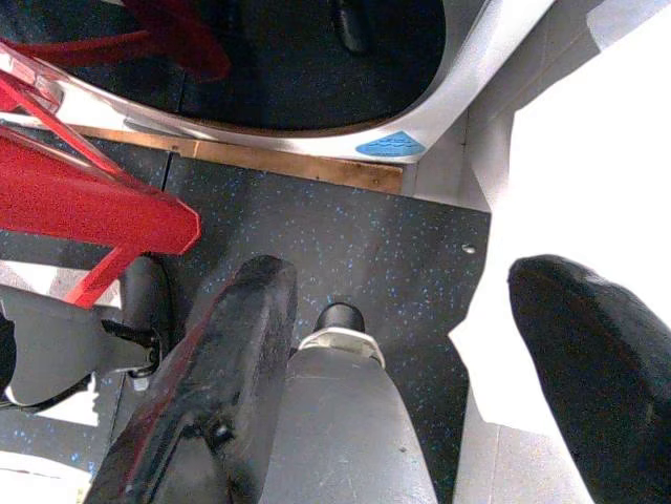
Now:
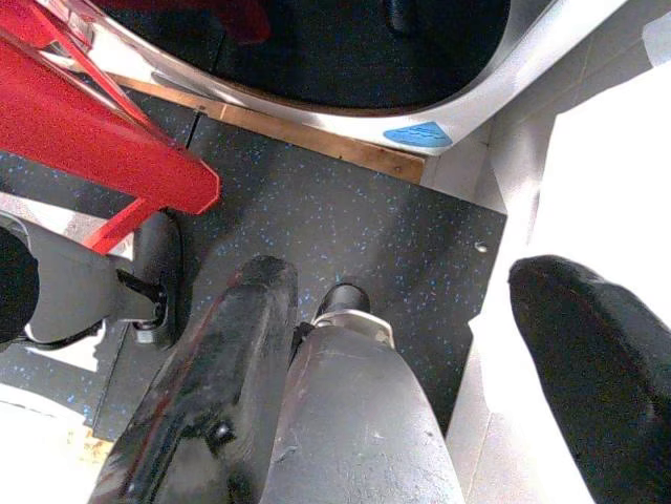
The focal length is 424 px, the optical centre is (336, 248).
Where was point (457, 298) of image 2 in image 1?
[452, 303]
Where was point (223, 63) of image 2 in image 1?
[188, 103]
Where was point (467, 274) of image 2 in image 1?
[458, 278]
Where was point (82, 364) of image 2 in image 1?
[83, 421]
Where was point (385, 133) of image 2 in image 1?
[357, 149]
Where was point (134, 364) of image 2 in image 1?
hidden
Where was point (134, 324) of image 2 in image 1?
[130, 373]
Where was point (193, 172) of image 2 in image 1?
[170, 213]
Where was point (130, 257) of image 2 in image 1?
[119, 306]
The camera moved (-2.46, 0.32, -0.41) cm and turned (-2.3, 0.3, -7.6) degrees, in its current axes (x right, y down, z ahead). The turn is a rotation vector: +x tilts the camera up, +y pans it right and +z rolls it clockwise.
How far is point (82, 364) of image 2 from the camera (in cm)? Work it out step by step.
In image 1: (83, 421)
Lens distortion: small
Corrected for the turn = (83, 421) rotated by (2.3, -0.3, 7.6) degrees = (64, 368)
Shift in x = 64 - 82 = -18 px
Pixels from centre = 64 - 336 = -272 px
Depth = (focal length * move right - pixels from centre * move ahead) / shift = (424 * (-2.46) - (-272) * (-0.41)) / (-18) = (-1043.04 - 111.52) / (-18) = -1154.56 / (-18) = 64.1 cm
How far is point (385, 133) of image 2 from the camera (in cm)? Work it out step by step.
In image 1: (357, 149)
Lens distortion: small
Corrected for the turn = (357, 149) rotated by (2.3, -0.3, 7.6) degrees = (369, 135)
Shift in x = 369 - 385 = -16 px
Pixels from centre = 369 - 336 = 33 px
Depth = (focal length * move right - pixels from centre * move ahead) / shift = (424 * (-2.46) - 33 * (-0.41)) / (-16) = (-1043.04 - (-13.53)) / (-16) = -1029.51 / (-16) = 64.3 cm
